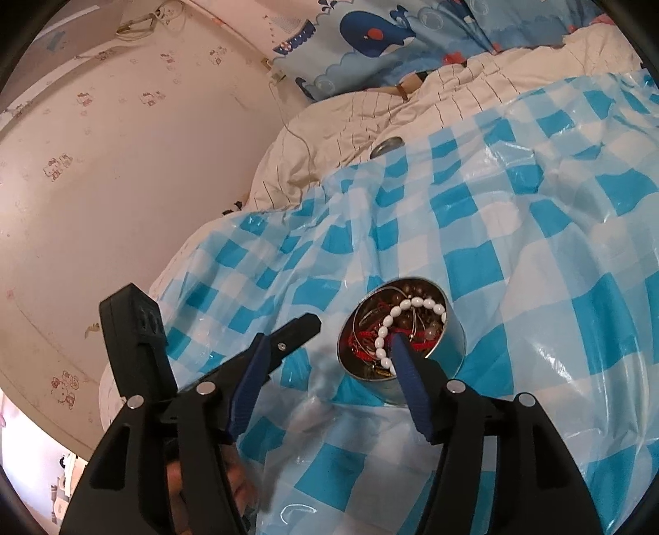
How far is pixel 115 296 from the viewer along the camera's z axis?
0.11 meters

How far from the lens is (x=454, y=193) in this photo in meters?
0.29

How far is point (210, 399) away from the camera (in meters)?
0.07

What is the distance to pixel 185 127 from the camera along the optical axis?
0.82 metres

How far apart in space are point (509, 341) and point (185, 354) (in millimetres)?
475

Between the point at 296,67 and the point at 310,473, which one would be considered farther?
the point at 296,67

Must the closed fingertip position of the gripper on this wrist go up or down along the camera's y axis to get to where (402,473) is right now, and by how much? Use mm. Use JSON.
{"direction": "down", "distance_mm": 109}

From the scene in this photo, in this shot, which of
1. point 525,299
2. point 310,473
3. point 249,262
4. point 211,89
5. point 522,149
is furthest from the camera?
point 211,89

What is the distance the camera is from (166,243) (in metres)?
0.74

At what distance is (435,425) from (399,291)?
15.9cm

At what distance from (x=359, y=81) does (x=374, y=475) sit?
1122 mm

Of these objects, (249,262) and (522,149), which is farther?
(249,262)

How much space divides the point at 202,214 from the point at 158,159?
0.997ft

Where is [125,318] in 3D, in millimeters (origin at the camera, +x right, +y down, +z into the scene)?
(-122, 25, 112)

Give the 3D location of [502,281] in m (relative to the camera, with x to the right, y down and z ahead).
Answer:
(0.146, 0.005, 0.179)

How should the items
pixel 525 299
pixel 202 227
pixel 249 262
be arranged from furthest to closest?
pixel 202 227 → pixel 249 262 → pixel 525 299

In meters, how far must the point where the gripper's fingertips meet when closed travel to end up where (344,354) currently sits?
0.08

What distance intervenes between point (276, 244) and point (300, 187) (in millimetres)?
283

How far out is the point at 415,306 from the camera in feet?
0.65

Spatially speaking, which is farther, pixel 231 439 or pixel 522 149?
pixel 522 149

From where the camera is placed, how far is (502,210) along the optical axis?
227mm

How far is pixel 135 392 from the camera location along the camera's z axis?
0.329 ft

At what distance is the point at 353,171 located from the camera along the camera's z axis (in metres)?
0.47

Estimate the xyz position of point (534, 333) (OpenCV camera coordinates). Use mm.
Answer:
(131, 37, 120)

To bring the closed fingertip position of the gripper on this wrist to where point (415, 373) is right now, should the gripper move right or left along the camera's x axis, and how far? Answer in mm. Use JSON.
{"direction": "right", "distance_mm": 30}

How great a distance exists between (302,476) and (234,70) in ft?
4.88

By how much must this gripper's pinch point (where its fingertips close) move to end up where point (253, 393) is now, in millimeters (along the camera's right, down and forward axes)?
(-30, 8, -44)
